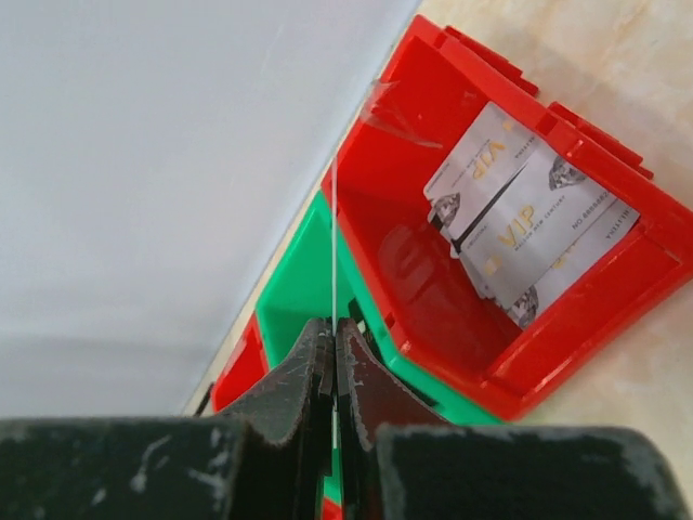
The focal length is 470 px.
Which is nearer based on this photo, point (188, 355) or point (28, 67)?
point (28, 67)

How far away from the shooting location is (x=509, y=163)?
0.271m

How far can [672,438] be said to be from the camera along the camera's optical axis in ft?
0.625

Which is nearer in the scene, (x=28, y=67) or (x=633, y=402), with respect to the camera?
(x=633, y=402)

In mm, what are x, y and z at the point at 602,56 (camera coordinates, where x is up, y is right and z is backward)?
(106, 134, -244)

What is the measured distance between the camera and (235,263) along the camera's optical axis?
1.933 ft

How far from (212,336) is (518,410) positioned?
547 millimetres

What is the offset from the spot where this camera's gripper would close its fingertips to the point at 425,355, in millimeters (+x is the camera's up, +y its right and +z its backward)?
(-23, 40, -69)

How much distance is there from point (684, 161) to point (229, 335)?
57.5 cm

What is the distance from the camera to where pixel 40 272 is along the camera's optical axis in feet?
1.670

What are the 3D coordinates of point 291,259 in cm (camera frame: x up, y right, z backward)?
(0.0, -4.0, -34.1)

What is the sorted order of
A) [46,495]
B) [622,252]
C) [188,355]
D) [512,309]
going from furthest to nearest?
[188,355]
[512,309]
[622,252]
[46,495]

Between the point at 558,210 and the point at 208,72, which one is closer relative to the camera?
the point at 558,210

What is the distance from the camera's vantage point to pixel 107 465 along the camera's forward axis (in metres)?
0.032

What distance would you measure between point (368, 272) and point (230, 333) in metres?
0.459

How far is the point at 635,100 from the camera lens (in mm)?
226

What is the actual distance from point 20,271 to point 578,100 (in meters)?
0.546

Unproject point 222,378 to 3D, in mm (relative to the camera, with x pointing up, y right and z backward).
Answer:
(-106, -110, -416)

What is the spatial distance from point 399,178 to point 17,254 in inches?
16.36

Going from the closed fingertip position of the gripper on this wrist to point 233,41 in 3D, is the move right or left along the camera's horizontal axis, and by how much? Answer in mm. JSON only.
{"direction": "left", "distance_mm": 91}

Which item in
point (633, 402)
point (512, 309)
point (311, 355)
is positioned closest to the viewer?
point (311, 355)

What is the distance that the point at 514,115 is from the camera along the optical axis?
18.7cm

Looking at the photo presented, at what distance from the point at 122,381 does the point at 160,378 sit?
0.054 metres

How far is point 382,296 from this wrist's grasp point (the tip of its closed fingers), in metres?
0.093

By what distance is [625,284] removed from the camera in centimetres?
18.0

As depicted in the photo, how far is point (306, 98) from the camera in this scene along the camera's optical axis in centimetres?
44.8

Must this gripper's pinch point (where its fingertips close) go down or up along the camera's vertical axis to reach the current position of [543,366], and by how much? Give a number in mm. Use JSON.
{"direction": "down", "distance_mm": 26}
